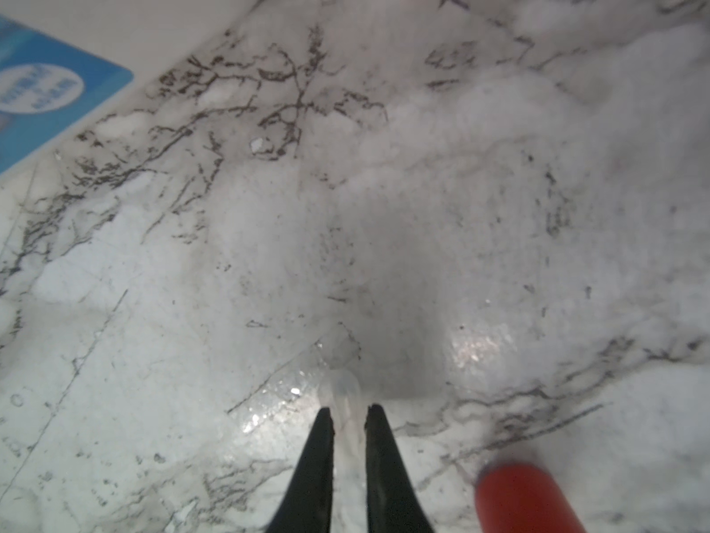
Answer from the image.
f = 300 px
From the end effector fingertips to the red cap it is 61 mm.
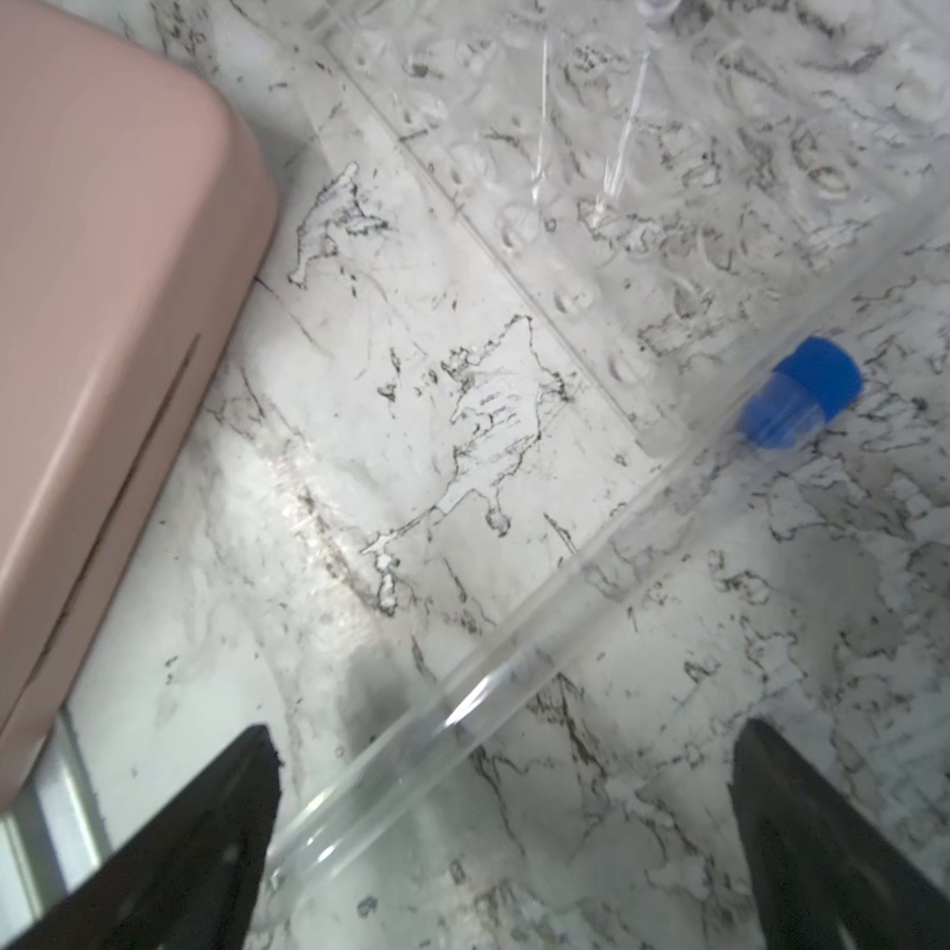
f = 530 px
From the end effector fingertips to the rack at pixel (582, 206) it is 112 mm.
